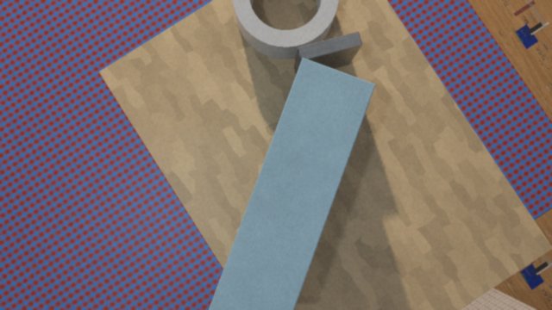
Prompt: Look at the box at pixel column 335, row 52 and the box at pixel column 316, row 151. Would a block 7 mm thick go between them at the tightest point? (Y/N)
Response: Y

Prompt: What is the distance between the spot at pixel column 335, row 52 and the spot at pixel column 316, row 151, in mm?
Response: 126 mm

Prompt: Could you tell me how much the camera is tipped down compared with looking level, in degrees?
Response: 87 degrees

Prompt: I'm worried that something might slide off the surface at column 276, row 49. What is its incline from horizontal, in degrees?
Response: 89 degrees

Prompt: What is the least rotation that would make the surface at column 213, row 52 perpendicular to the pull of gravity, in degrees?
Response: 0 degrees

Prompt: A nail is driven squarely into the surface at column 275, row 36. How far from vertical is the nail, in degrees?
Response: 0 degrees

